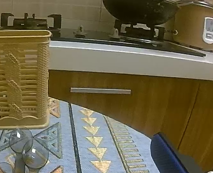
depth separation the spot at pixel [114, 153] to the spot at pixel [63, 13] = 65.1 cm
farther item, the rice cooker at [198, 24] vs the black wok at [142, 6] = the rice cooker
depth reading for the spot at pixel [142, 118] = 52.5 cm
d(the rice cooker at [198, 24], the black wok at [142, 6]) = 39.0 cm
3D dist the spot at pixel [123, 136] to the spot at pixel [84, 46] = 22.3 cm
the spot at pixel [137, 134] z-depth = 31.4 cm
